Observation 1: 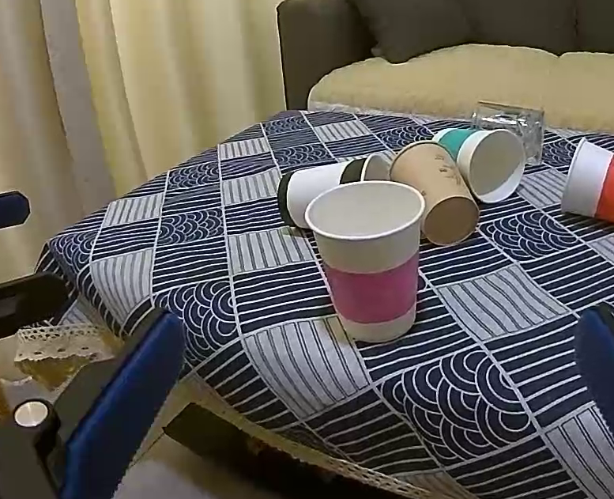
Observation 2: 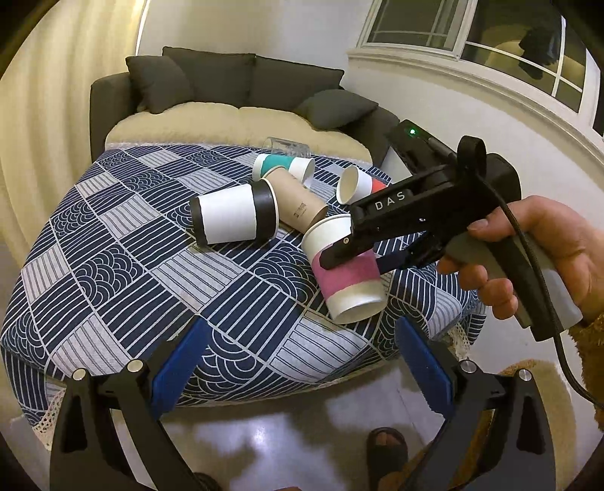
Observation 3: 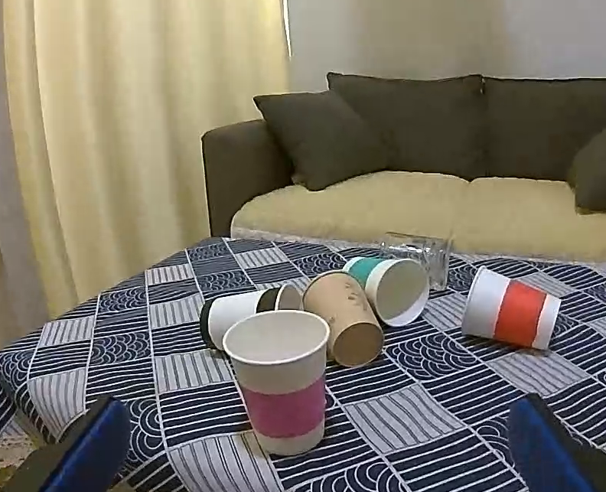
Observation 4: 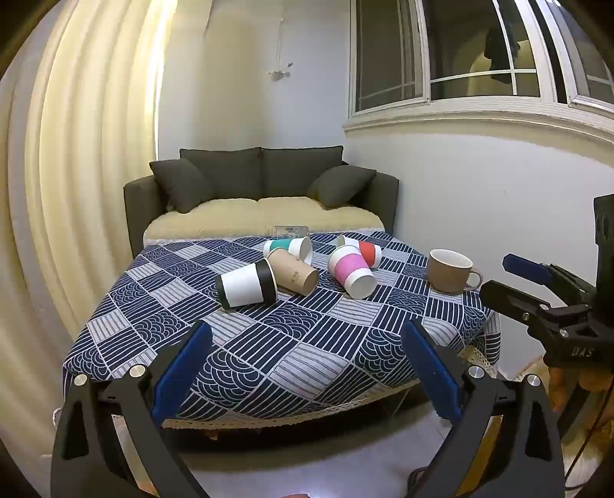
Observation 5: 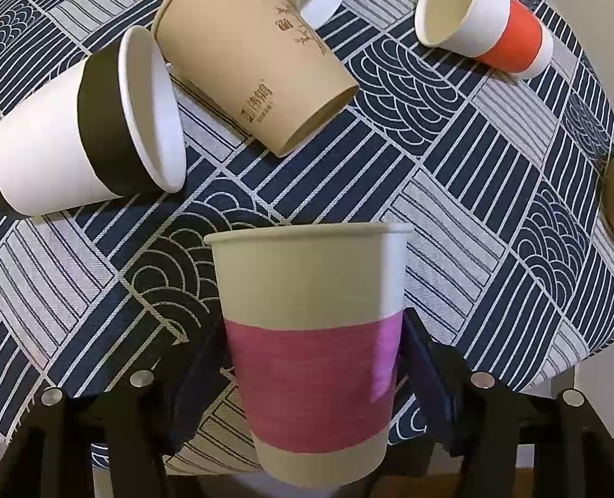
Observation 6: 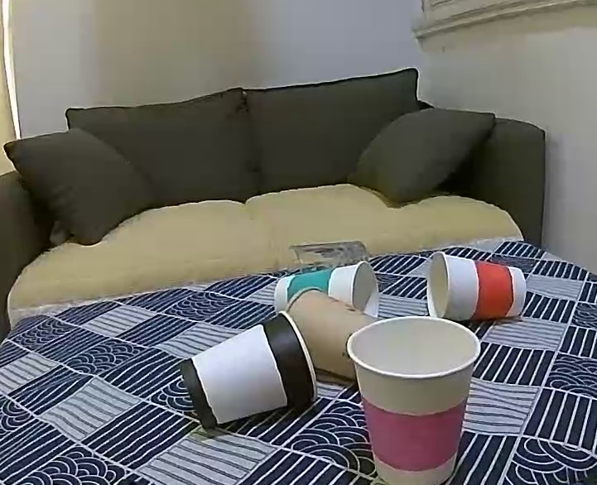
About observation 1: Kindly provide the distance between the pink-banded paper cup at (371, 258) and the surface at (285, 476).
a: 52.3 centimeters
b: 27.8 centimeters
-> a
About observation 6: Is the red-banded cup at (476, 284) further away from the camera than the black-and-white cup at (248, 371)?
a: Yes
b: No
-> a
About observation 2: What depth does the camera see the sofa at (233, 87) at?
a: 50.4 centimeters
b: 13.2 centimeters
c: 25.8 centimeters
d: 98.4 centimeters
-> d
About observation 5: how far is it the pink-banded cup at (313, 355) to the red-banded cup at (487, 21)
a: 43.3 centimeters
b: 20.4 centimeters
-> b
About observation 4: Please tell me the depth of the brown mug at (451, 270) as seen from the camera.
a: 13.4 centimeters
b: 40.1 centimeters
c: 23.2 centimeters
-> b
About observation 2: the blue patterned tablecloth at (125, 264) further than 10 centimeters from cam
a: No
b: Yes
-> b
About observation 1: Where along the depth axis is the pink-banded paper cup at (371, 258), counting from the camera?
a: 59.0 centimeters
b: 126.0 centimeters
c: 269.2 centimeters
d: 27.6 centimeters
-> d
